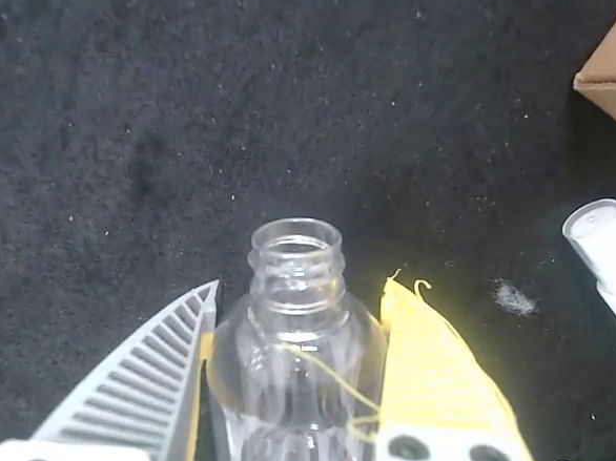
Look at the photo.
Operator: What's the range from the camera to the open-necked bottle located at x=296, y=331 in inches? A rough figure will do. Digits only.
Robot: 4
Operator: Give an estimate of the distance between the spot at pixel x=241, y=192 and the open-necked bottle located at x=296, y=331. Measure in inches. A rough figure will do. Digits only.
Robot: 2
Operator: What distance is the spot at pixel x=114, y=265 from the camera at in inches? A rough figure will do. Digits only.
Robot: 6
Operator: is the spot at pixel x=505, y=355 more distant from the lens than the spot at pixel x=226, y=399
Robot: Yes
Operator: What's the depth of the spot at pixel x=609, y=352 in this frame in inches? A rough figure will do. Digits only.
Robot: 7
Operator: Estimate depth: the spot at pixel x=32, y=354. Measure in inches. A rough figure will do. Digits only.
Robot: 6
